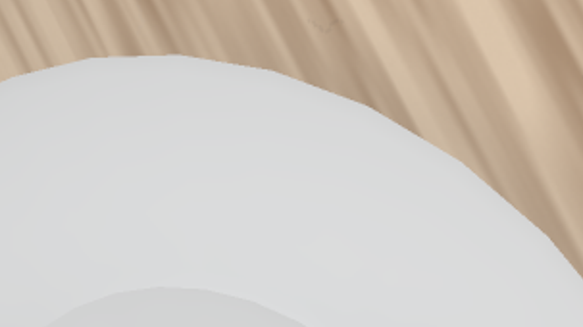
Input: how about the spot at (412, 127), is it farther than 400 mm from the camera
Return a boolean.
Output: False
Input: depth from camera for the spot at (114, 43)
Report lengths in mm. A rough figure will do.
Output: 191 mm.
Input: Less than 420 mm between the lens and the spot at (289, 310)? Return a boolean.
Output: True
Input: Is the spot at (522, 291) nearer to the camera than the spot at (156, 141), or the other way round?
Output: The spot at (522, 291).
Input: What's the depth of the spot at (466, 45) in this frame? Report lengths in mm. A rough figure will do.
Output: 163 mm.
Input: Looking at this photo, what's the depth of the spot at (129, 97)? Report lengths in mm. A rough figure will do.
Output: 172 mm.
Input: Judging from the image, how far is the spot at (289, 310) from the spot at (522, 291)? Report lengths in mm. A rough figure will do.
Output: 46 mm.
